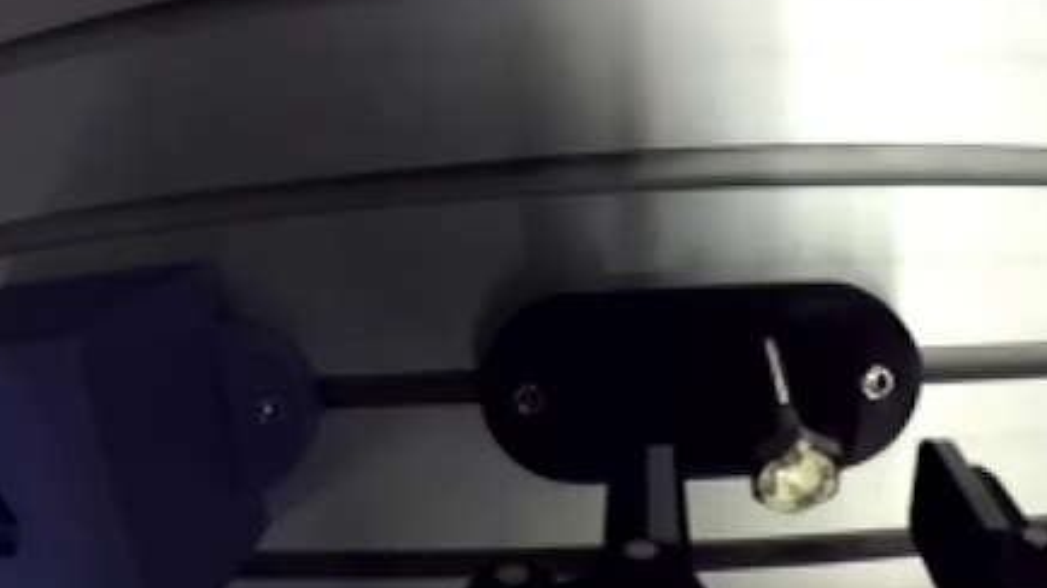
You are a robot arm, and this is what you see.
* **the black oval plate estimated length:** 10cm
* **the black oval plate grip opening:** 4cm
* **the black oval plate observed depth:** 21cm
